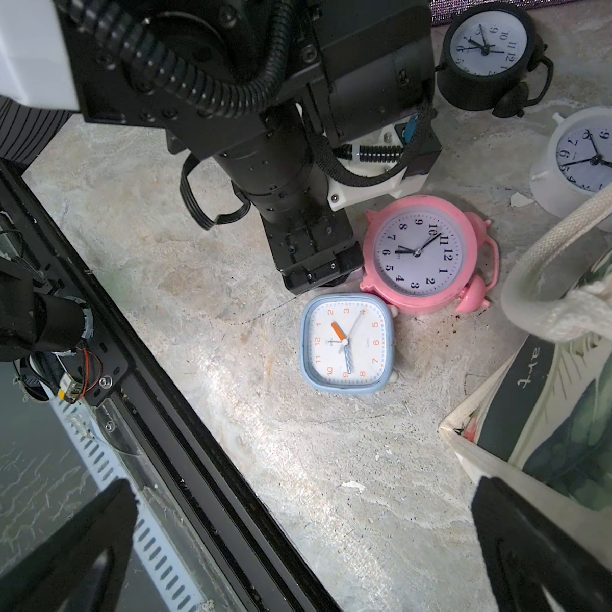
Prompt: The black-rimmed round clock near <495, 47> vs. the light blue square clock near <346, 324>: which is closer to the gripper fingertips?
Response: The light blue square clock.

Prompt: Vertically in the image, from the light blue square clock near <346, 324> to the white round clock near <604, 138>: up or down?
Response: Up.

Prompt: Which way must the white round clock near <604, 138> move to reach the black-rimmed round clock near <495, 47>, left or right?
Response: Left.

